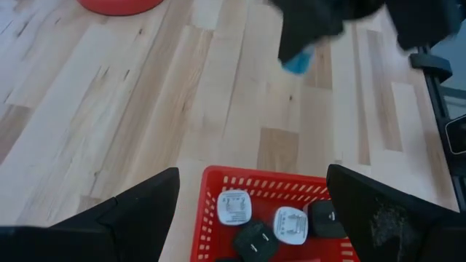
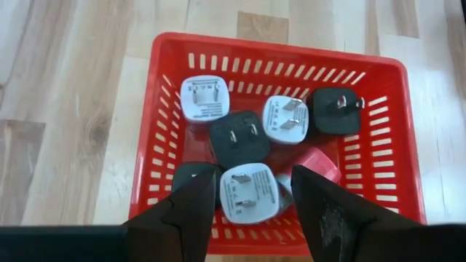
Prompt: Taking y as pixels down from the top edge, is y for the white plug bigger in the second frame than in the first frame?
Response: no

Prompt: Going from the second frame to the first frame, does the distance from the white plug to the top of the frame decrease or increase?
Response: increase

